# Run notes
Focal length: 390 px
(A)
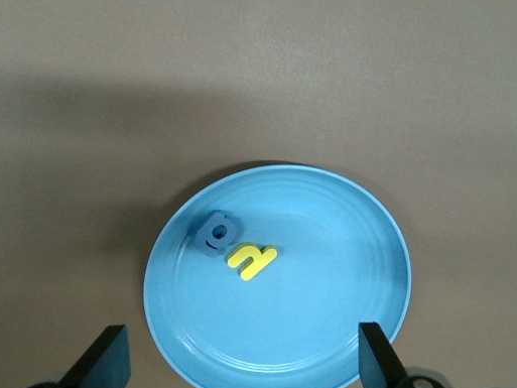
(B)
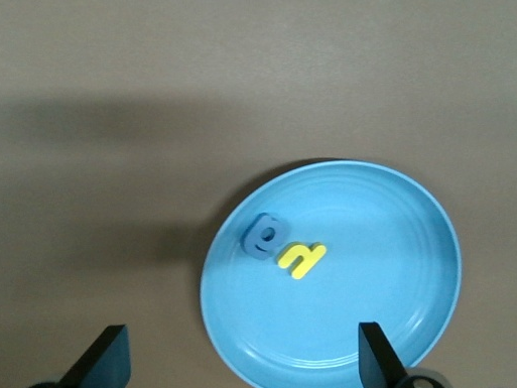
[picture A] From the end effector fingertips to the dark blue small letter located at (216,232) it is 5.0 in.
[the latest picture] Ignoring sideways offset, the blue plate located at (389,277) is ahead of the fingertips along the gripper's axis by 5.7 in.
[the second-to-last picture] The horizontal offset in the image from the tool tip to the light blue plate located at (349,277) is 2.9 in to the right.
